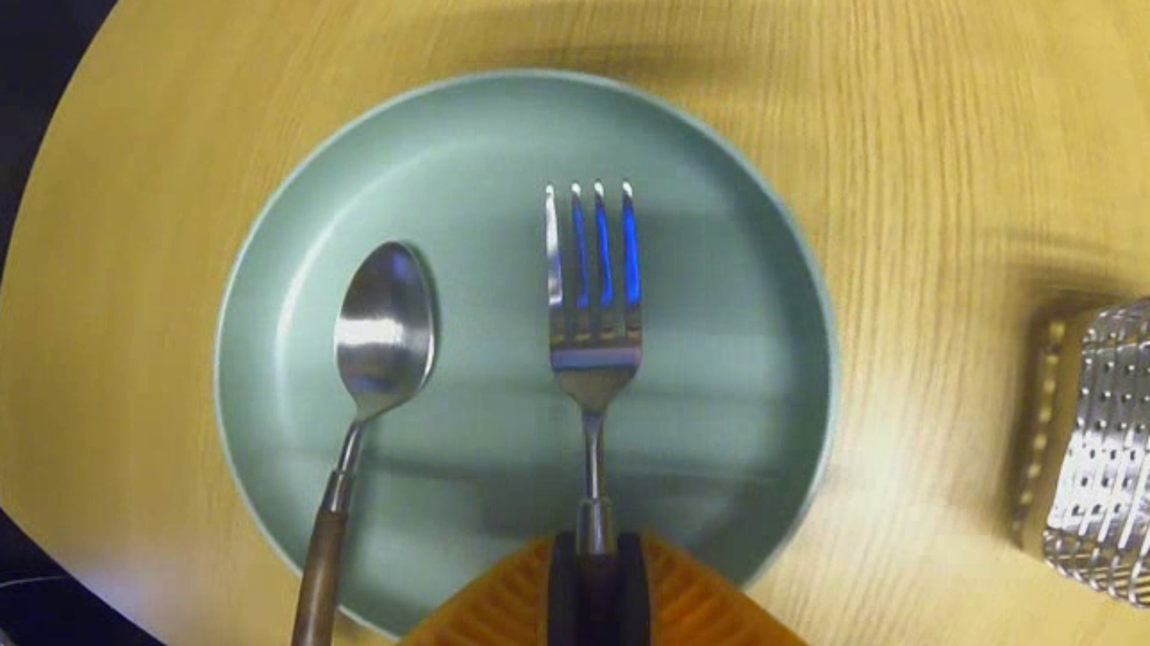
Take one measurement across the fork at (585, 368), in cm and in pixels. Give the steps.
True span ≈ 2.5 cm
Edge pixels: (551, 370), (639, 367)
Apparent span = sqrt((639 - 551)^2 + (370 - 367)^2) = 88 px
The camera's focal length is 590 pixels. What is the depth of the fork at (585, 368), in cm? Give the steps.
Distance = focal length * true span / apparent span = 590 * 2.5 / 88 = 16.8 cm
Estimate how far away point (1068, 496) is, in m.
0.125
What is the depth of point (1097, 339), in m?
0.127
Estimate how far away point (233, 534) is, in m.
0.197
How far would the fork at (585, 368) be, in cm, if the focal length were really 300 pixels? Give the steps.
Distance = focal length * true span / apparent span = 300 * 2.5 / 88 = 8.5 cm
